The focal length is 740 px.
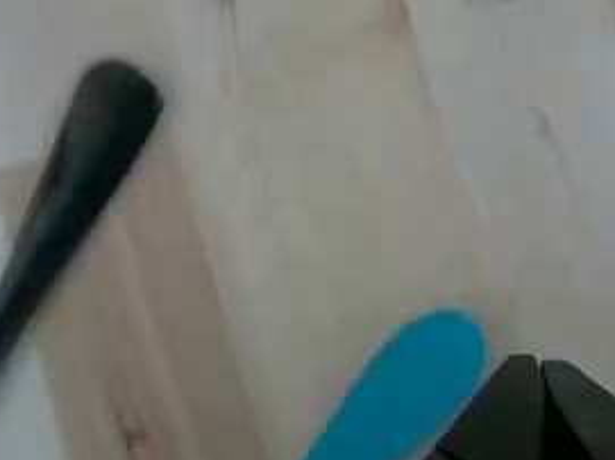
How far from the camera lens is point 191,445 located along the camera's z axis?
0.507 ft

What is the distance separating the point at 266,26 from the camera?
0.514ft

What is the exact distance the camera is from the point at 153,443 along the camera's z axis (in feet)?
0.513

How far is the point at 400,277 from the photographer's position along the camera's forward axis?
14.7 centimetres

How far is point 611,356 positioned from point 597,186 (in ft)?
0.112

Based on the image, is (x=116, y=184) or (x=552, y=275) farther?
(x=116, y=184)

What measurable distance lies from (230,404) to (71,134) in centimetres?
6.3

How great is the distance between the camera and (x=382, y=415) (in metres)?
0.146

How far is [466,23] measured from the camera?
148 mm

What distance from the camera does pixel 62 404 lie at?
0.529 feet

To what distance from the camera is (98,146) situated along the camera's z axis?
0.531ft

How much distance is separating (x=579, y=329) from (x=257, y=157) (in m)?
0.073

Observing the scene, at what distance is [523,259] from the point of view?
0.142 m

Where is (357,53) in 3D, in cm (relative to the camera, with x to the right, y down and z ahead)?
(1.1, -3.6, 15.2)

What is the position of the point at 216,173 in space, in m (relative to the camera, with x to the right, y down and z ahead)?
(-0.017, -0.011, 0.157)

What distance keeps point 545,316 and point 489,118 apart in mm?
41

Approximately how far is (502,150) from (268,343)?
61 mm

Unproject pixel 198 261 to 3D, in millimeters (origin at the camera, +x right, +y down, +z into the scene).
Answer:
(-21, 7, 157)

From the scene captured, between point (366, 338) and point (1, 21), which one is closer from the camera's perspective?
point (366, 338)

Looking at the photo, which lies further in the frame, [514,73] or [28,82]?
[28,82]

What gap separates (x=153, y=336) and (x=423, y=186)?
0.203ft
